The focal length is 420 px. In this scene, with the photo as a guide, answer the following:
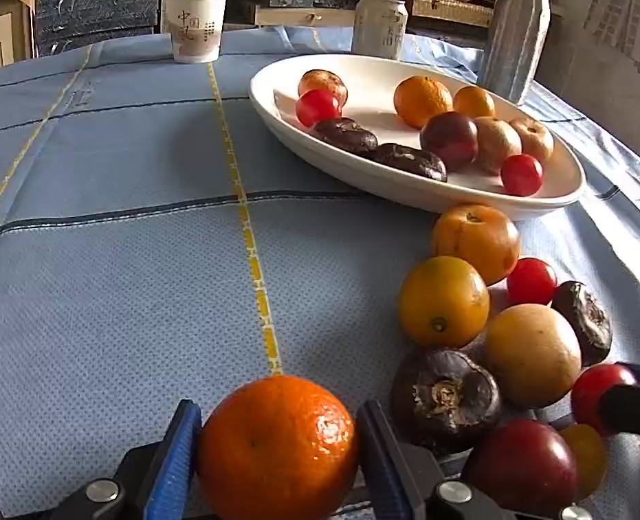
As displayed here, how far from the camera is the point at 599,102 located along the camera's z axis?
1327 mm

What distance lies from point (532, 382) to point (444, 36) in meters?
1.484

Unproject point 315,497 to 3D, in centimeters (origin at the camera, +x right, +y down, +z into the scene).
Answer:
(0.0, 5.7, 9.1)

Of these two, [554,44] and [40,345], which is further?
[554,44]

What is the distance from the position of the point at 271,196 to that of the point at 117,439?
6.12 inches

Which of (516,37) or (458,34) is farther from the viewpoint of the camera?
(458,34)

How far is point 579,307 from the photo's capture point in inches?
6.72

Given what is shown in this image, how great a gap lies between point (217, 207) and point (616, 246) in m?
0.273

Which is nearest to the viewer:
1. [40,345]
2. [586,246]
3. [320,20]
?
[40,345]

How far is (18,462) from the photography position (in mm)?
107

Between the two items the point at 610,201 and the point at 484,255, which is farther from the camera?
the point at 610,201

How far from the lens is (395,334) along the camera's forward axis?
0.577ft

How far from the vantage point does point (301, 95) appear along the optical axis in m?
0.312

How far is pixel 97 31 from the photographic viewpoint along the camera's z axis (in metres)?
1.037

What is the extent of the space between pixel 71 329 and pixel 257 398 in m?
0.101

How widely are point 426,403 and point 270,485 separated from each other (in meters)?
0.064

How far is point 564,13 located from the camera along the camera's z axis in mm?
1309

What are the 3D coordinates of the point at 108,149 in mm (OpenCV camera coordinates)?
(-146, -82, 265)

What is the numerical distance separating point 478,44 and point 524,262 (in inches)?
59.07

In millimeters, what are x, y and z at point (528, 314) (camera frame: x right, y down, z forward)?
(84, 20, 153)

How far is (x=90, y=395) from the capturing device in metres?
0.133

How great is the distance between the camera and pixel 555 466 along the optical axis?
0.335ft

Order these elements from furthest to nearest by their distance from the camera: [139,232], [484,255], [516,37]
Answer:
[516,37], [139,232], [484,255]
